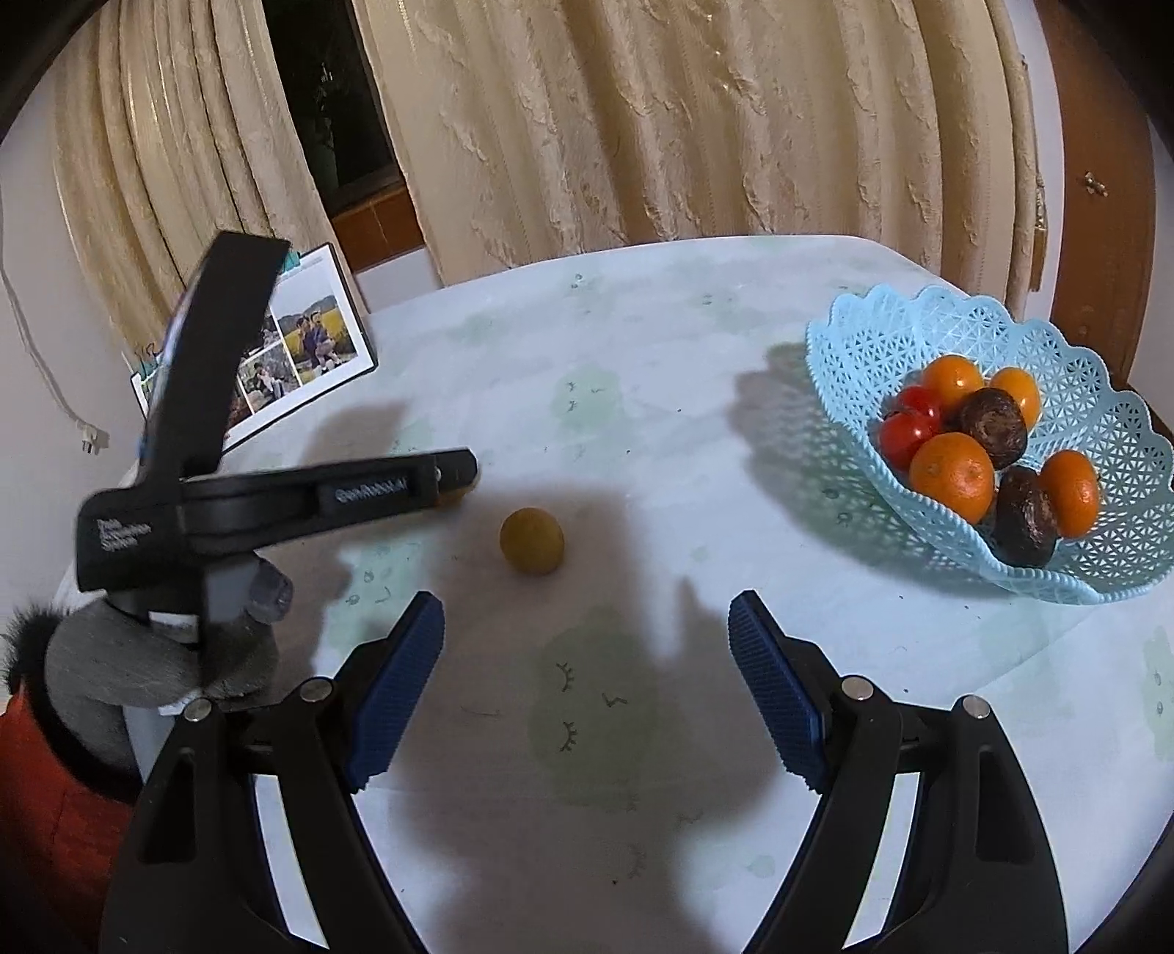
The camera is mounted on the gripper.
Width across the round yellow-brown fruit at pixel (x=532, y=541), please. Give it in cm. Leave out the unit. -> 2.7
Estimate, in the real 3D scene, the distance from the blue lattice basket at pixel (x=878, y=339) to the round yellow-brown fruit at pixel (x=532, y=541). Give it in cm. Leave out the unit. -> 21.1
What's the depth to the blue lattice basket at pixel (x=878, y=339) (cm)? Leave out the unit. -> 20.0
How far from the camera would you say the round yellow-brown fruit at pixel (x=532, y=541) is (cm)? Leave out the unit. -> 17.5
